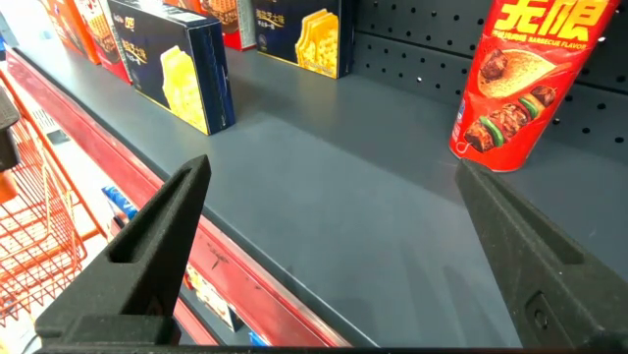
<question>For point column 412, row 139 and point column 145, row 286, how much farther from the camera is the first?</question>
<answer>28.8 cm</answer>
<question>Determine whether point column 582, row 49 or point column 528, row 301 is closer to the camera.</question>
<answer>point column 528, row 301</answer>
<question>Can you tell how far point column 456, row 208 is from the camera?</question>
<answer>28.0 cm</answer>
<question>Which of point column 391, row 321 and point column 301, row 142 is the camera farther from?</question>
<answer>point column 301, row 142</answer>
